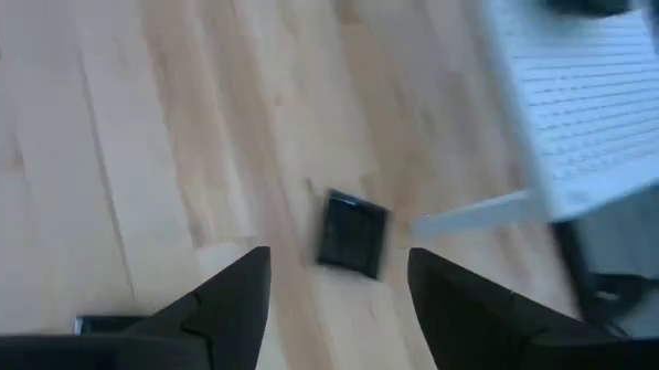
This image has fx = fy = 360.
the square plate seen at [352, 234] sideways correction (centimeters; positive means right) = 2.8
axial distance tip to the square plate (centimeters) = 17.6
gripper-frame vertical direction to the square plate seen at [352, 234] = down
